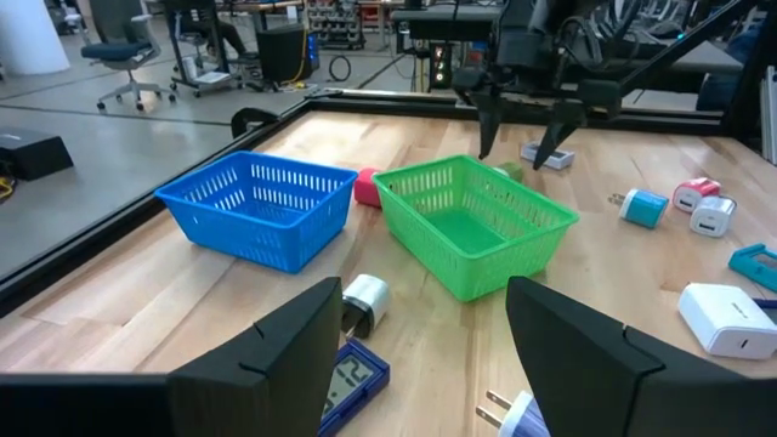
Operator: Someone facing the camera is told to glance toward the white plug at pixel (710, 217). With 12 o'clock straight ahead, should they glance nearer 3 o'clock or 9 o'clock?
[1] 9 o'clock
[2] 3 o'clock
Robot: [1]
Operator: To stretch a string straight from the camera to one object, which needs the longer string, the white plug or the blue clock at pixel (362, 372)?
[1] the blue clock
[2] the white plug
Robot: [2]
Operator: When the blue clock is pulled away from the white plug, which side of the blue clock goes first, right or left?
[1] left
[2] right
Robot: [1]
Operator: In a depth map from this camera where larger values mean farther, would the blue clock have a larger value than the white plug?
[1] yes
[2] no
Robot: [2]
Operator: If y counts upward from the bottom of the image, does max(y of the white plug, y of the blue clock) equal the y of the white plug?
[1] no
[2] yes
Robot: [2]
